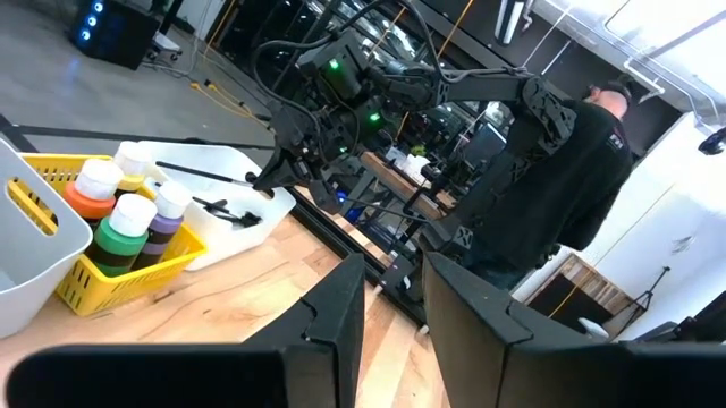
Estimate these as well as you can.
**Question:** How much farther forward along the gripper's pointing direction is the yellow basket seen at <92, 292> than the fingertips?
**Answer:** Around 13.5 cm forward.

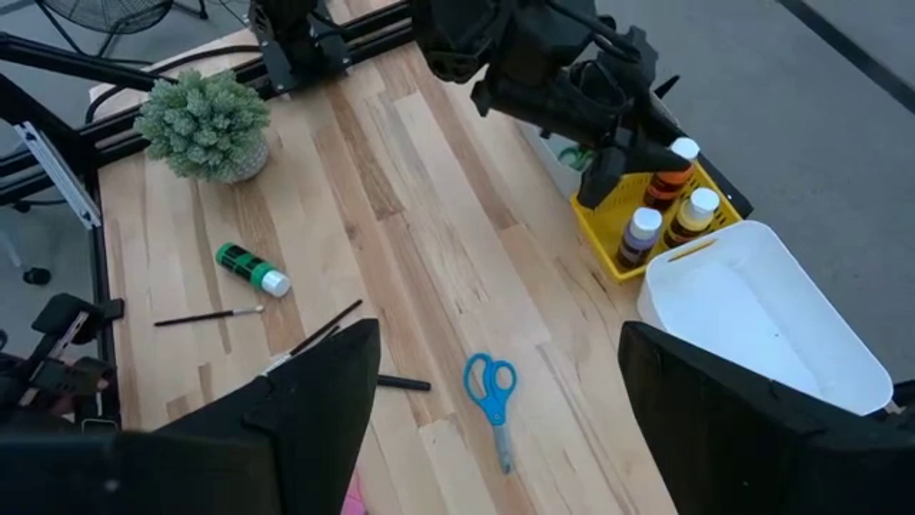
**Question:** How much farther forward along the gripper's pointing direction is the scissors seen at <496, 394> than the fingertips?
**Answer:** Around 32.0 cm forward.

